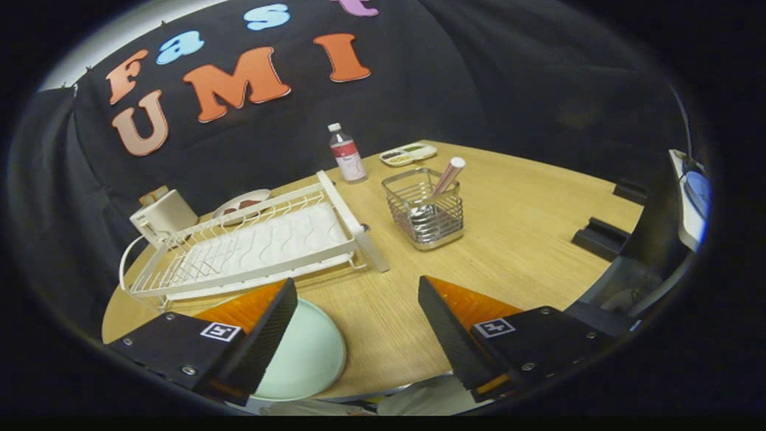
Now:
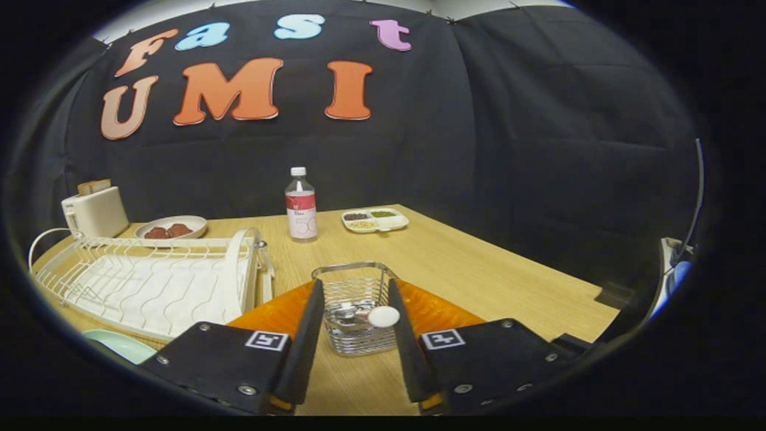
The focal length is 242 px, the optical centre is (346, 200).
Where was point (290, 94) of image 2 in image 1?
[294, 71]
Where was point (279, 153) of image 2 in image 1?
[307, 120]
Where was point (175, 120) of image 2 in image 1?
[200, 119]
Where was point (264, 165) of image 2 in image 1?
[298, 133]
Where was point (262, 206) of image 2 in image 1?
[310, 167]
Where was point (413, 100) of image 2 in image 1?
[404, 48]
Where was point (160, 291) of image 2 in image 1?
[258, 251]
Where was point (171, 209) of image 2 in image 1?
[232, 192]
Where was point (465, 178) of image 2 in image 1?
[474, 105]
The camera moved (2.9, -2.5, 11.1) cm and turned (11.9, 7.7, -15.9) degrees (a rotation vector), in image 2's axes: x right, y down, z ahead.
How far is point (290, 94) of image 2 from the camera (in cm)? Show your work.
Same point in image 1: (294, 71)
Lens distortion: too large to triangulate
Estimated depth ≈ 68.0 cm
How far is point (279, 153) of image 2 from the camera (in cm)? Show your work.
Same point in image 1: (307, 120)
Lens distortion: too large to triangulate
Estimated depth ≈ 71.1 cm
